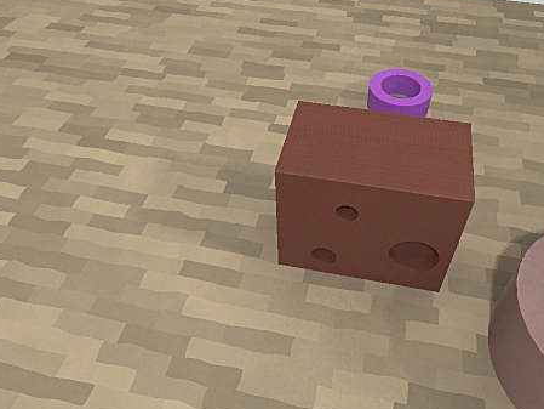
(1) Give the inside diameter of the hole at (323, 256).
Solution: 1.5 centimetres
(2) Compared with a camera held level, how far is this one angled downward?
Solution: 49°
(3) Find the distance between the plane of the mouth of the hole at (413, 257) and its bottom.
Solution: 1.0 centimetres
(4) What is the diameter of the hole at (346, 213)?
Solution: 1.2 centimetres
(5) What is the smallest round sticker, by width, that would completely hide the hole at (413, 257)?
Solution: 2.7 centimetres
